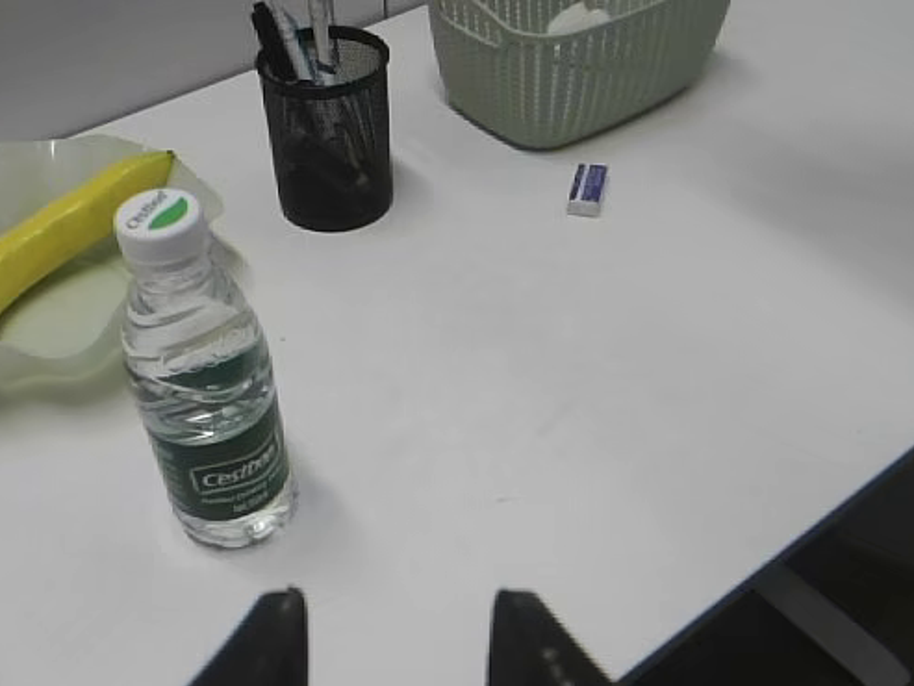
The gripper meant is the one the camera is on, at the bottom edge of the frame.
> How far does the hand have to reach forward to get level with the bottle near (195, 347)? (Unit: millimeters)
224 mm in the pointing direction.
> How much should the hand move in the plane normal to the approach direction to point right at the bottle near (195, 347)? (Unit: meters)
Move 0.071 m left and 0.024 m down.
